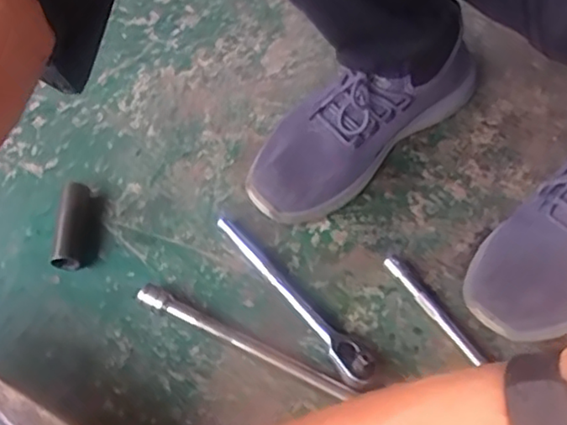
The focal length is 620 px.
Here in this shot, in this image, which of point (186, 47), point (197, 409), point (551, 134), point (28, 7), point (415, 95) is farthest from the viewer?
point (186, 47)

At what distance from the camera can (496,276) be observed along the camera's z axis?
20.25 inches

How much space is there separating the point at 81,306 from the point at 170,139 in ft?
0.64

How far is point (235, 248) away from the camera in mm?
583

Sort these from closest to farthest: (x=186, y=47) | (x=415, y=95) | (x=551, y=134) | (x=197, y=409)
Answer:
(x=197, y=409)
(x=415, y=95)
(x=551, y=134)
(x=186, y=47)

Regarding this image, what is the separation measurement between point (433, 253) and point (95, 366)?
1.038 feet

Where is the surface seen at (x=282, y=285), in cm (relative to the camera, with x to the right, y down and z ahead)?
(-0.1, 6.4, 55.1)

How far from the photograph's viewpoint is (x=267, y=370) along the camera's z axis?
1.719 ft

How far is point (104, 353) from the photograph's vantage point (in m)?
0.53

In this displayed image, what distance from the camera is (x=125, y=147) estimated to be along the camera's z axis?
0.63 m

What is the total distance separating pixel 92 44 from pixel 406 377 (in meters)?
0.36

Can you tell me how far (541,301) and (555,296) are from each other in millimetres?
12

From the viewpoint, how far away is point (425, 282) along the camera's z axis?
0.56 metres

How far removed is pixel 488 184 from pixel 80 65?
39.6cm

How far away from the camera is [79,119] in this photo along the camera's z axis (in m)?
0.65

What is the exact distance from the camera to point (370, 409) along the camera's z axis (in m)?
0.28

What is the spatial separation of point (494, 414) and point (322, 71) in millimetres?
488

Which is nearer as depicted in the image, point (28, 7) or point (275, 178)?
point (28, 7)

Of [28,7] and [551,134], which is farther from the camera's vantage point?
[551,134]

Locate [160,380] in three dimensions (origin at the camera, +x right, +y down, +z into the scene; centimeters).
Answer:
(-10.4, 14.2, 52.0)

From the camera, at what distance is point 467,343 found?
513mm

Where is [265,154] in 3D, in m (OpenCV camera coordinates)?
(-0.017, -0.055, 0.585)

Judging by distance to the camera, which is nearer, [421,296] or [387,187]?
[421,296]
